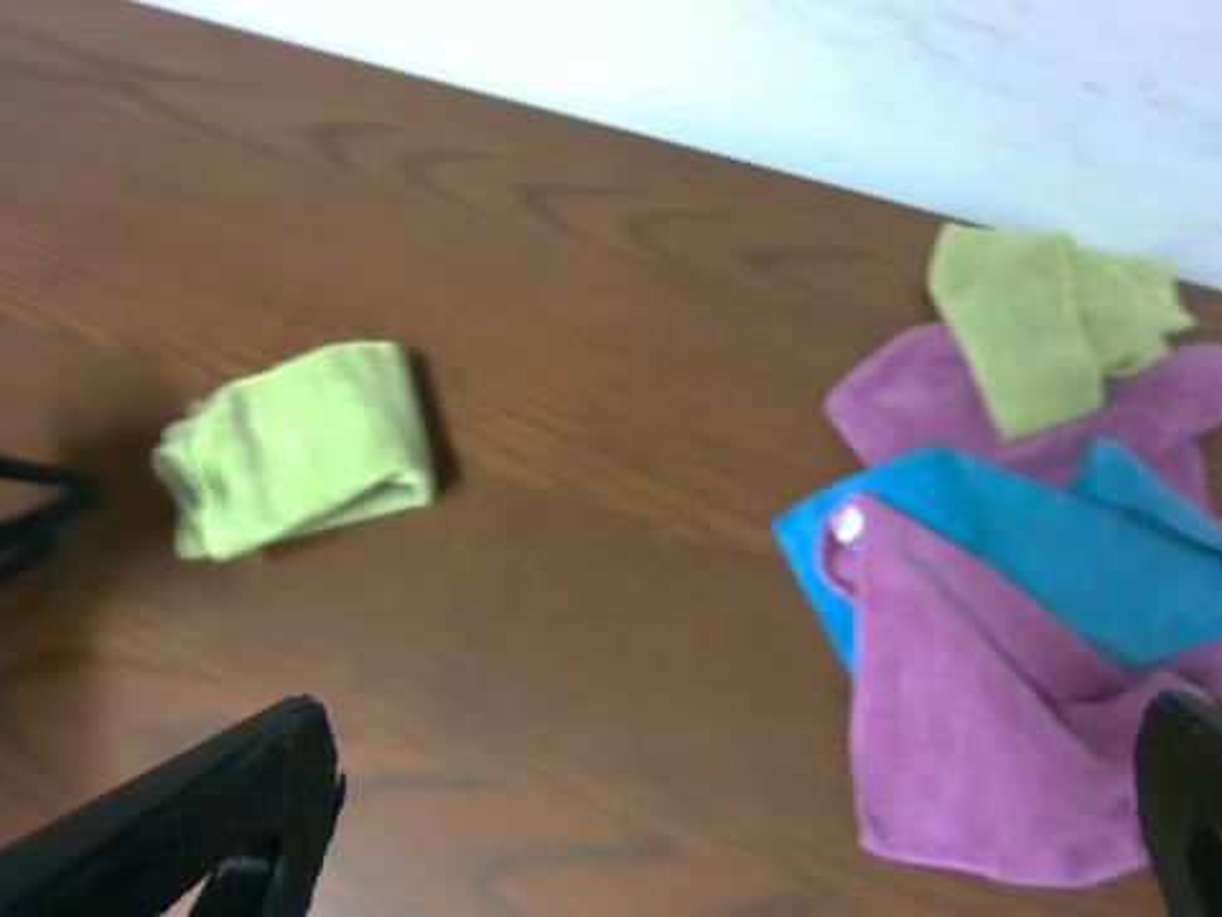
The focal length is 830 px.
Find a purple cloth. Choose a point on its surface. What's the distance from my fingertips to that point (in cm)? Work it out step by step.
Where the fingertips would meet: at (721, 758), depth ≈ 9.5 cm
Purple cloth: at (994, 711), depth ≈ 46.1 cm
Ahead = object depth − fingertip depth = 46.1 − 9.5 = 36.6 cm
Right of the fingertips ≈ 15.2 cm
Down from the fingertips ≈ 10.9 cm
Total distance = √(ahead² + right² + down²) = √(36.6² + 15.2² + 10.9²) = 41.1 cm
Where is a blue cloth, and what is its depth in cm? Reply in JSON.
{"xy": [1129, 564], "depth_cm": 50.1}
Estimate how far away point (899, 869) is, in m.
0.449
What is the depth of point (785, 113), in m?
0.685
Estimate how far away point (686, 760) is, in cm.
47.2
